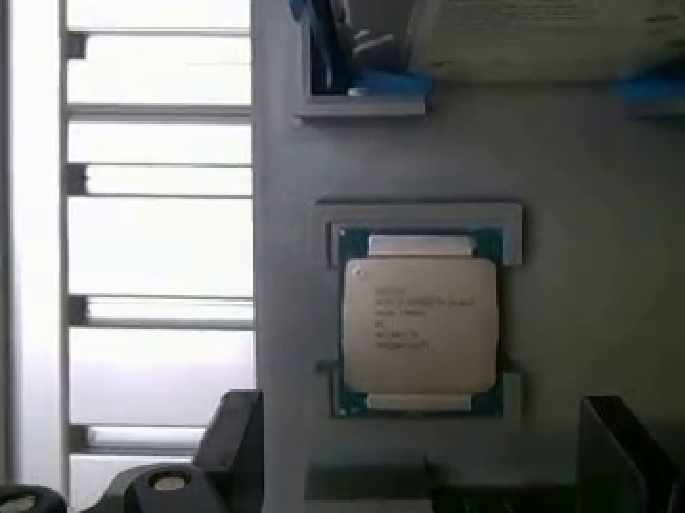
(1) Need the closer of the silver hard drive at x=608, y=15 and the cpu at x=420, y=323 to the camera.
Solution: the silver hard drive
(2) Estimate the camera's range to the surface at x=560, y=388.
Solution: 24.2cm
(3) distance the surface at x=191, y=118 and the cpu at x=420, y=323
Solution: 9.0cm
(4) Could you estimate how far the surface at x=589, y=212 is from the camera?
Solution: 23.5cm
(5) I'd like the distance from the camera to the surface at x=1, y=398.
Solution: 25.9cm
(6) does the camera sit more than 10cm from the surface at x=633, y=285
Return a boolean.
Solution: true
